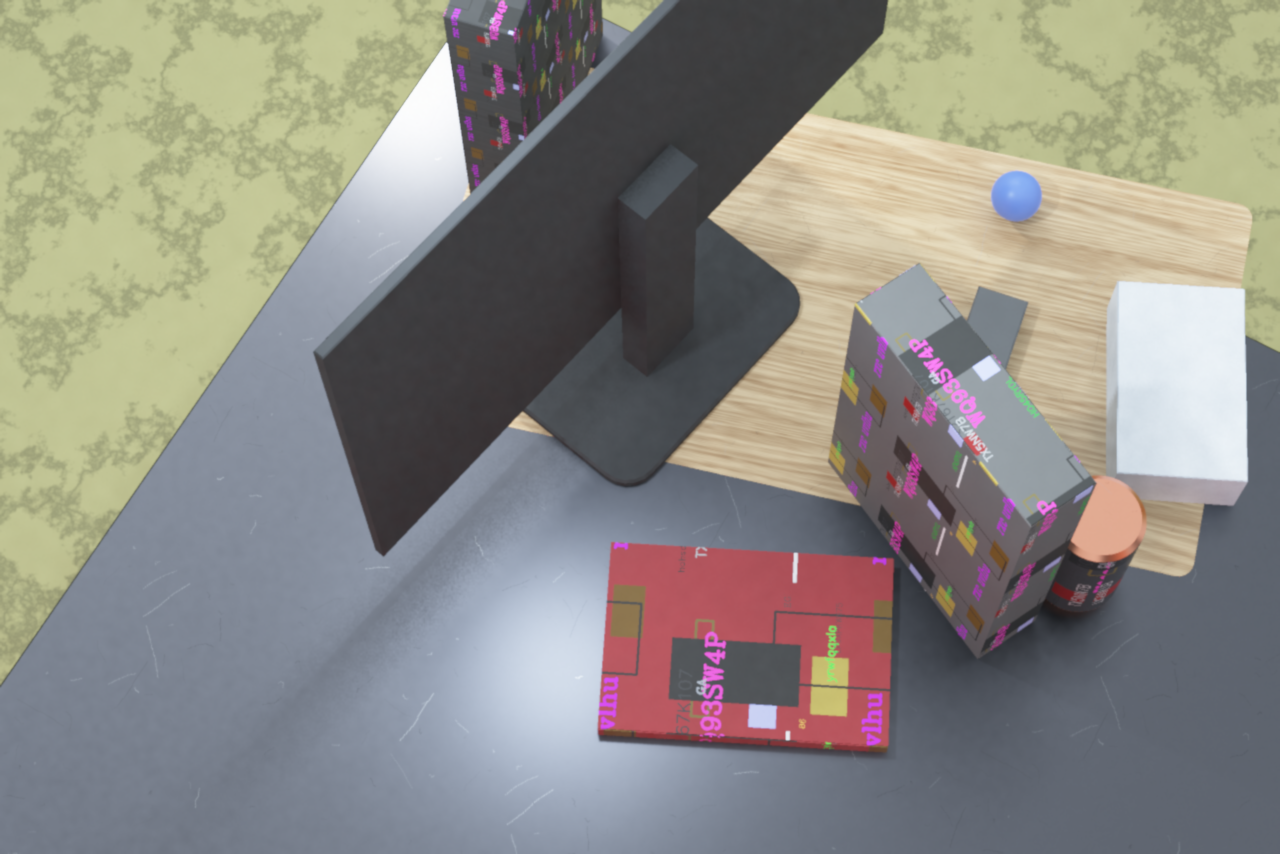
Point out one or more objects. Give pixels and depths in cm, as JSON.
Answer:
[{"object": "book", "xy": [747, 647], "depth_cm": 186.5}]

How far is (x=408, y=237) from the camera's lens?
6.600 ft

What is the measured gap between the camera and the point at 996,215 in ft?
6.611

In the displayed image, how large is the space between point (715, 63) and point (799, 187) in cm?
34.1

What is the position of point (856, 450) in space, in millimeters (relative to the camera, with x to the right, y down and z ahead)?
(159, 17, 1851)

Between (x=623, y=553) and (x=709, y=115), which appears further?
(x=623, y=553)

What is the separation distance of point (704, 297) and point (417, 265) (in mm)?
510

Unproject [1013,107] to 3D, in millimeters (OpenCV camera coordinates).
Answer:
(423, -362, 2844)

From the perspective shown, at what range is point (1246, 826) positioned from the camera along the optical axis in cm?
182.7

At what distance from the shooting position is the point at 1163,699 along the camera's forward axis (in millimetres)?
1863

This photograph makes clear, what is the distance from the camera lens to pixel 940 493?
173.2 cm

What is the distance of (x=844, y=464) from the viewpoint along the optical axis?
1.898 m

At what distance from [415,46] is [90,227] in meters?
0.422

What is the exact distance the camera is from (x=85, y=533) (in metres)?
2.658

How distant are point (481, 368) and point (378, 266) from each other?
1.042 ft

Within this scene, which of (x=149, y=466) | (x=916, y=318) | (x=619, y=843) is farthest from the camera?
(x=149, y=466)

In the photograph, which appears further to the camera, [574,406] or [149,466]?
[149,466]

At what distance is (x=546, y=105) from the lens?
6.351 feet
